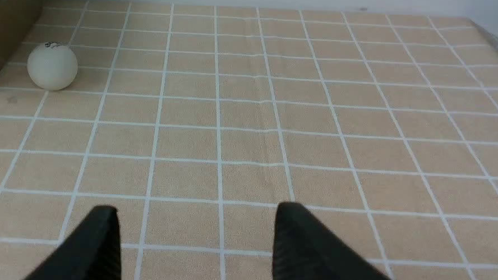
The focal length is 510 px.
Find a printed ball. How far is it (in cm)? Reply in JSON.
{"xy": [51, 58], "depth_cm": 40.7}
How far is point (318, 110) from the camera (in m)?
0.424
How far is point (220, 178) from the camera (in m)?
0.352
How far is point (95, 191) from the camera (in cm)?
33.7
